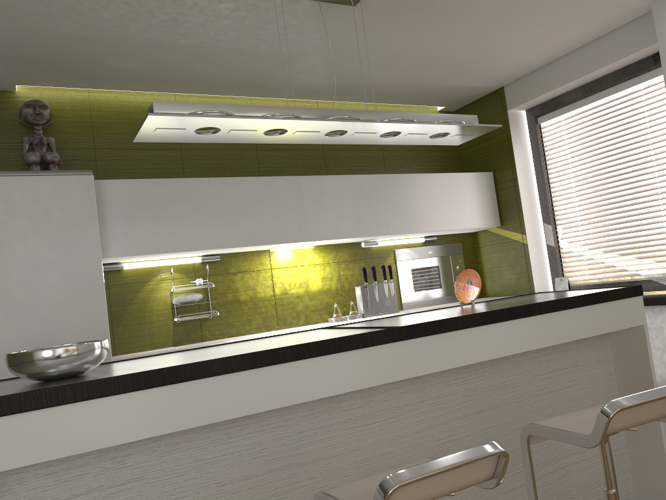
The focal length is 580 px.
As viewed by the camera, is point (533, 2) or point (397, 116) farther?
point (533, 2)

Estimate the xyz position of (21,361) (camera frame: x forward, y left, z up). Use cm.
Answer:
(178, 96, -34)

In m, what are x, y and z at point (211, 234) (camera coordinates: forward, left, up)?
(3.40, 0.72, 0.09)

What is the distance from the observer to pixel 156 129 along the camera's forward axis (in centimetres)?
216

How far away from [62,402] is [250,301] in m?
2.22

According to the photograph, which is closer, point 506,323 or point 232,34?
point 506,323

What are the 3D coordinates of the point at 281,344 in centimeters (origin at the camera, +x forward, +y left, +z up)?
(210, 19, -35)

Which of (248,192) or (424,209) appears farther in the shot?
(424,209)

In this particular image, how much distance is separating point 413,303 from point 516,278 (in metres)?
0.81

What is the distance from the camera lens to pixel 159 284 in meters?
3.56

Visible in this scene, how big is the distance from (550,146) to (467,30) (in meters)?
9.76

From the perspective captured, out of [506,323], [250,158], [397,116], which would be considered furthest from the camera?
[250,158]

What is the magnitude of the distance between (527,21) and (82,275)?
110 inches

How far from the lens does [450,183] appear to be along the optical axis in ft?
14.2

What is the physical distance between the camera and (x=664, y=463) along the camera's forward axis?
2819 millimetres

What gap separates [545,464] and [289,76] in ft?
8.58

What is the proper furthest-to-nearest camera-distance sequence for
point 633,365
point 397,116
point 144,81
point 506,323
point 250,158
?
point 250,158
point 144,81
point 633,365
point 397,116
point 506,323

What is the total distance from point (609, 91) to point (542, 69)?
1.59ft

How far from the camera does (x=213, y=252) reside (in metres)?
3.62

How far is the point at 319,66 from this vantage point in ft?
11.5

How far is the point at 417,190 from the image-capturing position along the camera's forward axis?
416cm

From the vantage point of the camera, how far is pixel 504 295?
4.55 m

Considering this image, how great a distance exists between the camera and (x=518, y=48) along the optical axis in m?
3.65
